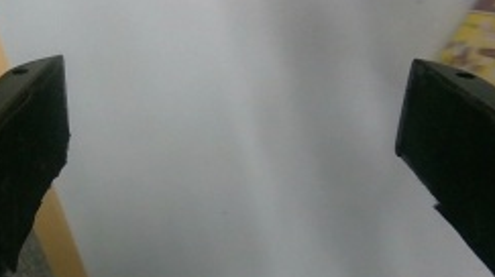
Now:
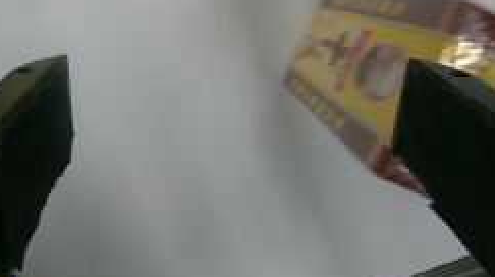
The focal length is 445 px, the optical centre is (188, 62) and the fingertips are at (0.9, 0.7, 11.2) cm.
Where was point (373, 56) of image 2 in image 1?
out of view
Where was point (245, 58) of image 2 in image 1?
[370, 61]
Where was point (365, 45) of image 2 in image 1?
out of view
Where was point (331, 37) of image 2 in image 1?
out of view
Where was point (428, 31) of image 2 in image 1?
out of view
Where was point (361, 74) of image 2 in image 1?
out of view
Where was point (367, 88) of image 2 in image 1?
out of view
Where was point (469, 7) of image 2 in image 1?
out of view
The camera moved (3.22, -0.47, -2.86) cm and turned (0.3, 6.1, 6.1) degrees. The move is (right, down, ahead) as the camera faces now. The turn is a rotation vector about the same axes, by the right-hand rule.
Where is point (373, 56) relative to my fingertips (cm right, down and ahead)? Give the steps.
Same point in image 1: out of view, so can't triangulate
Depth ≈ 16.8 cm
Right of the camera = (x − centre x) × depth / focal length = (373 − 188) × 16.8 / 445 = 7.0 cm
Down from the camera = (y − centre y) × depth / focal length = (56 − 62) × 16.8 / 445 = -0.2 cm
From the fingertips = (right, down, depth) − fingertips = (7.0, -0.2, 16.8) − (0.9, 0.7, 11.2) = (6.1, -0.9, 5.6) cm
Would closing now pinch that exact spot? no
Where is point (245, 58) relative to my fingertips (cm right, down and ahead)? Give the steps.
Same point in image 1: (370, 61)
Lens distortion: small
Corrected for the turn = (370, 61) rotated by (-0.3, -6.1, -6.1) degrees = (316, 47)
Disparity in x = 316 − 245 = 71 px
Pixels from centre = 316 − 188 = 128 px
Depth = (focal length × move right − pixels from centre × move ahead) / disparity = (445 × 3.22 − 128 × (-2.86)) / 71 = (1432.9 − (-366.08)) / 71 = 1798.98 / 71 = 25.3 cm
Right of the camera = (x − centre x) × depth / focal length = (245 − 188) × 25.3 / 445 = 3.2 cm
Down from the camera = (y − centre y) × depth / focal length = (58 − 62) × 25.3 / 445 = -0.2 cm
From the fingertips = (right, down, depth) − fingertips = (3.2, -0.2, 25.3) − (0.9, 0.7, 11.2) = (2.3, -0.9, 14.1) cm
Would closing now pinch that exact spot? no
